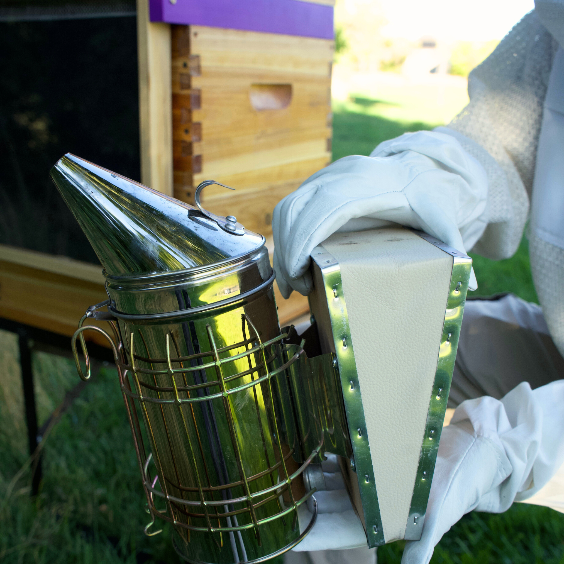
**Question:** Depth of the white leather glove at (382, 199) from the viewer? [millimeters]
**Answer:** Close to 580 millimeters.

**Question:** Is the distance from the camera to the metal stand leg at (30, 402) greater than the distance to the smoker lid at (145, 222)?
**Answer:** Yep

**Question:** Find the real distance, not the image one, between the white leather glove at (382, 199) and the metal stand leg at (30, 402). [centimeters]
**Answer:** ~65.3 centimeters

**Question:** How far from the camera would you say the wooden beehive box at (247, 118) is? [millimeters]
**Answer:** I'd estimate 956 millimeters.

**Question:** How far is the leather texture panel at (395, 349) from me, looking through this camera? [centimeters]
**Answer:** That's 53.9 centimeters.

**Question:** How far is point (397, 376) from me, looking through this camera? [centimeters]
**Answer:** 54.1 centimeters.

